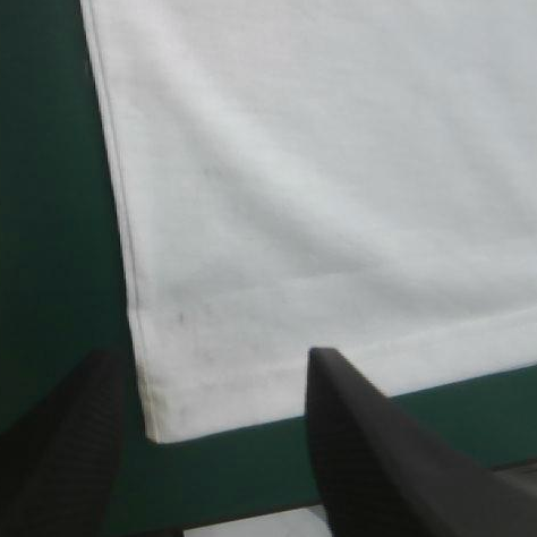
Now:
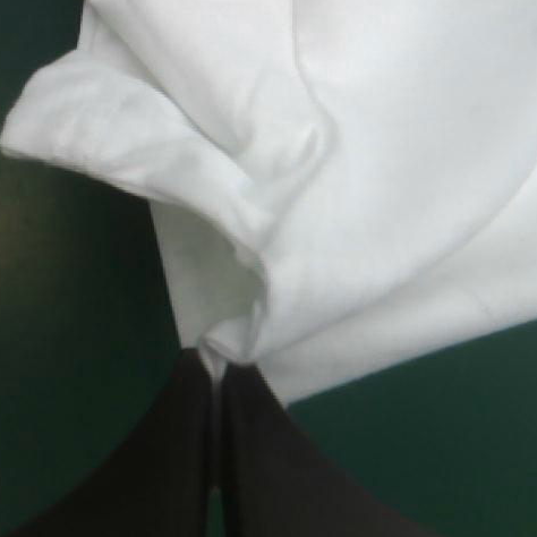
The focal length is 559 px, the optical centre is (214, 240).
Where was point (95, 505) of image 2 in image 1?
on the gripper
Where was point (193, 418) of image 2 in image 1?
on the gripper
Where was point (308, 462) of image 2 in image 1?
on the gripper
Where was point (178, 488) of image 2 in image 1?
on the gripper
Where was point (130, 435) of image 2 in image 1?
on the gripper
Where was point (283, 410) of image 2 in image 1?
on the gripper
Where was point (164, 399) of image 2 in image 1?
on the gripper
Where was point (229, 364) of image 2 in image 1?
on the gripper
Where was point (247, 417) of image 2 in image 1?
on the gripper
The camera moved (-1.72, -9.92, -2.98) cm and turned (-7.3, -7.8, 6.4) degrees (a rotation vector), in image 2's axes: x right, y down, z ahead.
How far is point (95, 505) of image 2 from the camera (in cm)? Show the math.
Match in image 1: it moves with the camera, so can't triangulate
Estimated depth ≈ 6.4 cm
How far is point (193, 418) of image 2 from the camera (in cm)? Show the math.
Match in image 1: it moves with the camera, so can't triangulate
Estimated depth ≈ 8.7 cm
